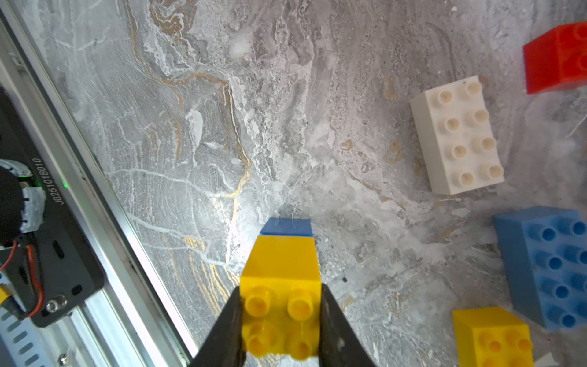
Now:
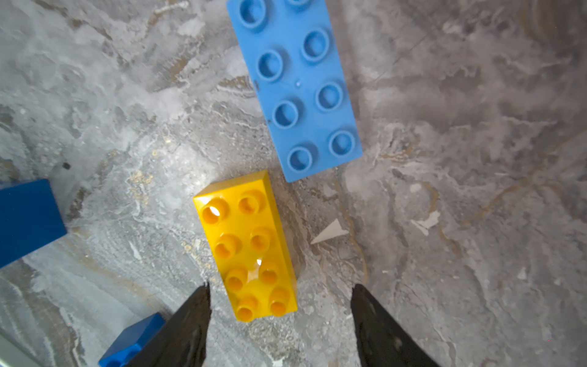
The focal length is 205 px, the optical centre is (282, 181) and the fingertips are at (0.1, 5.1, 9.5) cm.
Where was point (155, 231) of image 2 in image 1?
[397, 338]
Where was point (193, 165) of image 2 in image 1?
[441, 294]
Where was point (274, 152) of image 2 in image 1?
[505, 295]
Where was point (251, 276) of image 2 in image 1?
out of view
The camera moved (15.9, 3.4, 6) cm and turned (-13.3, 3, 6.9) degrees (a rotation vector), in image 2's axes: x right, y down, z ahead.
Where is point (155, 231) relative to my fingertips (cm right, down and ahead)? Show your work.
In image 1: (397, 338)
Lens distortion: small
Without the rotation = (397, 338) rotated by (13.3, -3, -6.9) degrees = (383, 259)
Shift in x = 383 - 155 = 228 px
Pixels from centre = 383 - 282 = 101 px
Depth = (focal length · move right - pixels from centre · move ahead) / shift = (205 · 15.9 - 101 · 6) / 228 = (3259.5 - 606) / 228 = 2653.5 / 228 = 11.6 cm
Right of the camera = (x - centre x) · depth / focal length = (155 - 282) · 11.6 / 205 = -7.2 cm
Down from the camera = (y - centre y) · depth / focal length = (231 - 181) · 11.6 / 205 = 2.8 cm
From the fingertips = (right, down, depth) - fingertips = (-7.2, 2.8, 11.6) - (0.1, 5.1, 9.5) = (-7.3, -2.3, 2.1) cm
Between the fingers? no
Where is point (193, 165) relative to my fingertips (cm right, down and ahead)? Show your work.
In image 1: (441, 294)
Lens distortion: small
Without the rotation = (441, 294) rotated by (13.3, -3, -6.9) degrees = (421, 219)
Shift in x = 421 - 193 = 228 px
Pixels from centre = 421 - 282 = 139 px
Depth = (focal length · move right - pixels from centre · move ahead) / shift = (205 · 15.9 - 139 · 6) / 228 = (3259.5 - 834) / 228 = 2425.5 / 228 = 10.6 cm
Right of the camera = (x - centre x) · depth / focal length = (193 - 282) · 10.6 / 205 = -4.6 cm
Down from the camera = (y - centre y) · depth / focal length = (165 - 181) · 10.6 / 205 = -0.8 cm
From the fingertips = (right, down, depth) - fingertips = (-4.6, -0.8, 10.6) - (0.1, 5.1, 9.5) = (-4.7, -5.9, 1.1) cm
Between the fingers? no
